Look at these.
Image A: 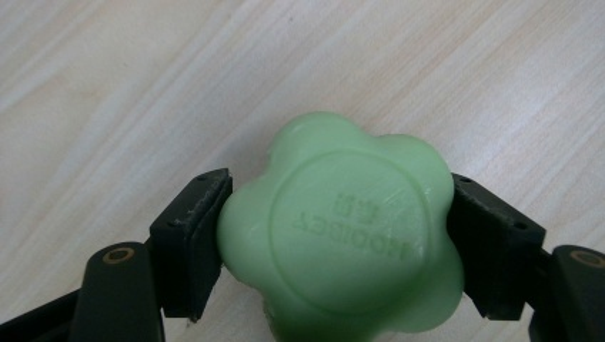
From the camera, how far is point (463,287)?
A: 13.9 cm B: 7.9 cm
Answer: B: 7.9 cm
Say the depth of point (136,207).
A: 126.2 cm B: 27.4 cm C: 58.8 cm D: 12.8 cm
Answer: D: 12.8 cm
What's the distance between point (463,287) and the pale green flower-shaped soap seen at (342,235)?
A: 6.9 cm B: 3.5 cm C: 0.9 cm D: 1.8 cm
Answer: B: 3.5 cm
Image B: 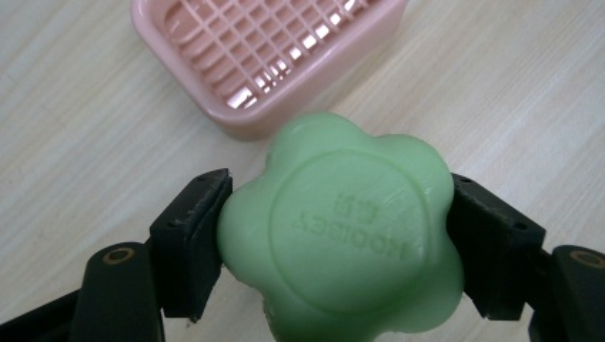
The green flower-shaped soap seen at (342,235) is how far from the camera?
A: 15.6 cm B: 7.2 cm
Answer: B: 7.2 cm
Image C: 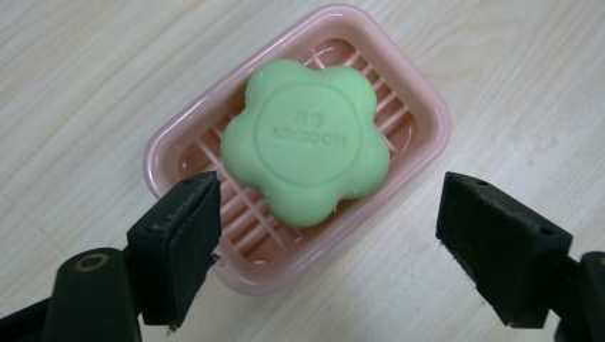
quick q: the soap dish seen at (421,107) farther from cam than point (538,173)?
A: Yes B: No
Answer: B: No
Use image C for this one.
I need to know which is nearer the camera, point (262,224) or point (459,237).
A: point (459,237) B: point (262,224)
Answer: A: point (459,237)
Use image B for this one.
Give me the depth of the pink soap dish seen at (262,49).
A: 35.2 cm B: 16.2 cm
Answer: B: 16.2 cm
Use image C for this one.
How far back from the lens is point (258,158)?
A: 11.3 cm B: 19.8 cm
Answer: A: 11.3 cm
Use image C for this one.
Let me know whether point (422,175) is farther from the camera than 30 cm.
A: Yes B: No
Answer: B: No
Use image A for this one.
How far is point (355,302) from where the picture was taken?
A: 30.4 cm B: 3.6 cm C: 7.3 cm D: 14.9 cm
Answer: C: 7.3 cm
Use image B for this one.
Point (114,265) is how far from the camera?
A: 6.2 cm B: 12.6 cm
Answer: A: 6.2 cm
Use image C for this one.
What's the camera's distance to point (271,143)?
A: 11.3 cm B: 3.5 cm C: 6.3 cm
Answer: A: 11.3 cm
